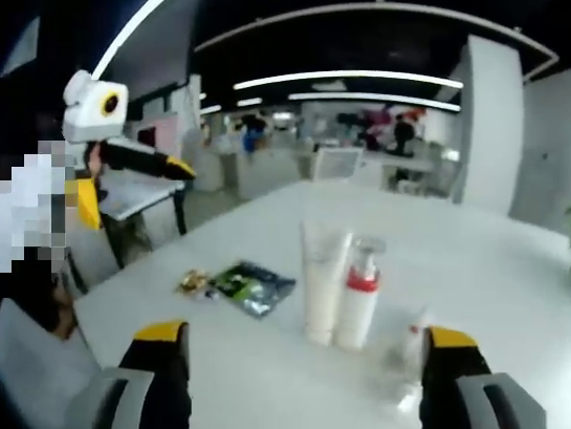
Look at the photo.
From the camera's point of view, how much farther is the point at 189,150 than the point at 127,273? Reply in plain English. About 290 centimetres.
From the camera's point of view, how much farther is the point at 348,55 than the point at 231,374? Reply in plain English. About 263 centimetres.
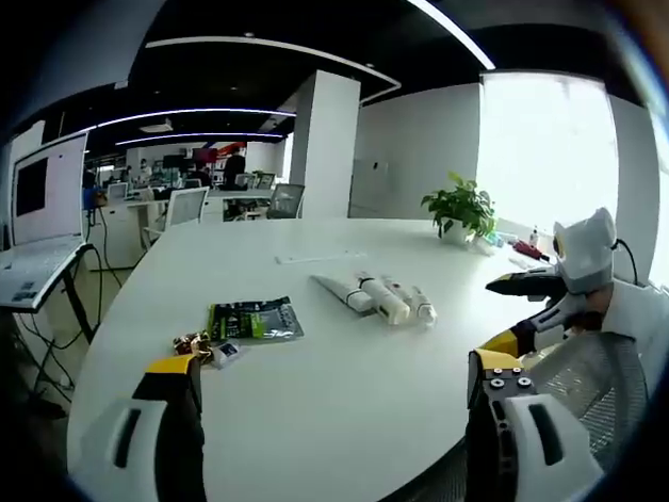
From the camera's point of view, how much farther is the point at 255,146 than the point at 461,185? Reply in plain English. About 415 centimetres.
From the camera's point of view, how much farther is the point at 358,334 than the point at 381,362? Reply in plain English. About 6 centimetres.
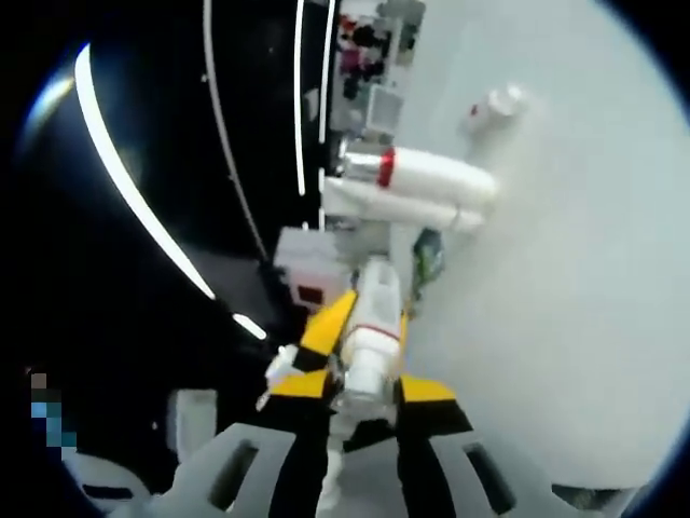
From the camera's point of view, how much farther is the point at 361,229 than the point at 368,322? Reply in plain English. About 346 centimetres.
